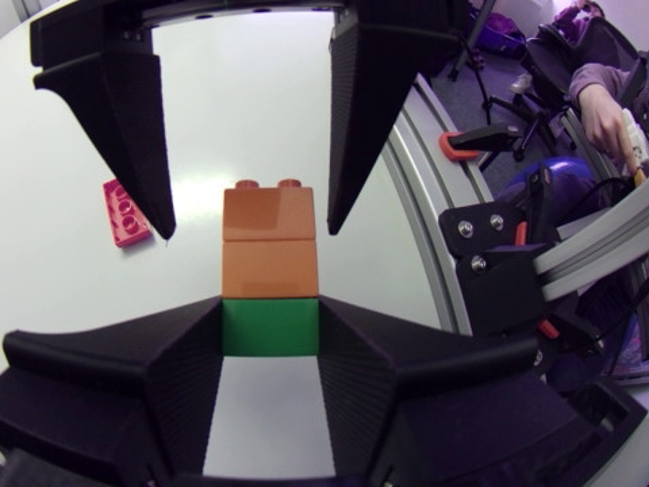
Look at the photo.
whether the surface at (527,149) is farther from the viewer than the green block at pixel (271,329)
Format: JSON
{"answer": true}
Measured from the camera, is the surface at (495,112) farther than the orange block at pixel (271,244)? Format: JSON
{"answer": true}
quick check: the surface at (212,37) or the surface at (492,61) closer to cam? Format: JSON
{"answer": "surface at (212,37)"}
